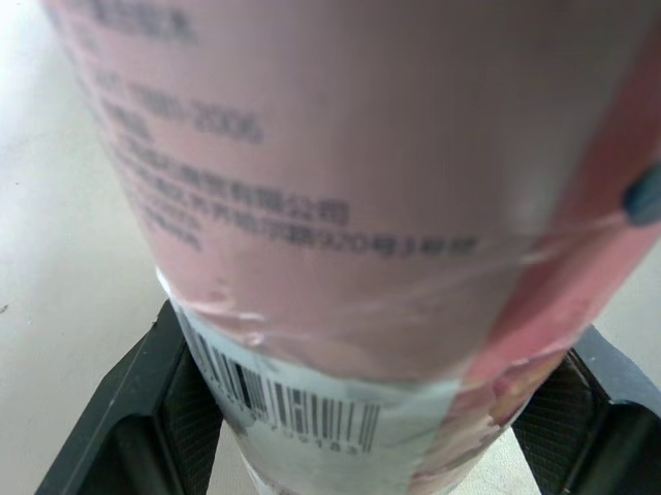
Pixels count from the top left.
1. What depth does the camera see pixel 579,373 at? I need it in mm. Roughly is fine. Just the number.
62
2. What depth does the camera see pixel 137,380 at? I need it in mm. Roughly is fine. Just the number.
61
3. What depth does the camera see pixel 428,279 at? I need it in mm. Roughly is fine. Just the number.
47
